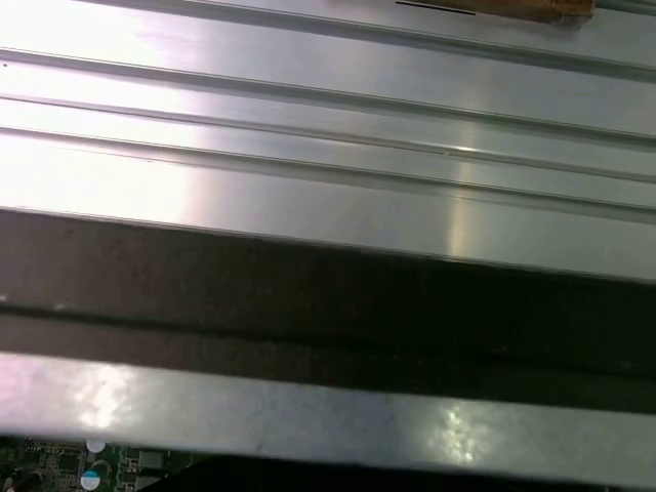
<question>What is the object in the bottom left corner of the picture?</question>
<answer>It is part of a green circuit board with small electronic components on it.</answer>
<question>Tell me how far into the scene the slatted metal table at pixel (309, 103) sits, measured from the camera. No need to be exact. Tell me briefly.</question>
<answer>In camera coordinates, the slatted metal table at pixel (309, 103) has a depth of 0.22 m.</answer>
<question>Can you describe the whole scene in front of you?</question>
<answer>A shiny, silver-coloured metal surface with long grooves fills the upper part of the view, with a brownish block partly visible at the top edge. Below it, a wide dark band and a lighter metallic strip run across the picture. Part of a green circuit board shows beneath them, beside a very dark area.</answer>
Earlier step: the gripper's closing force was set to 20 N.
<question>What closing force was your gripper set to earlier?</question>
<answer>My gripper's closing force was set to 20 N.</answer>
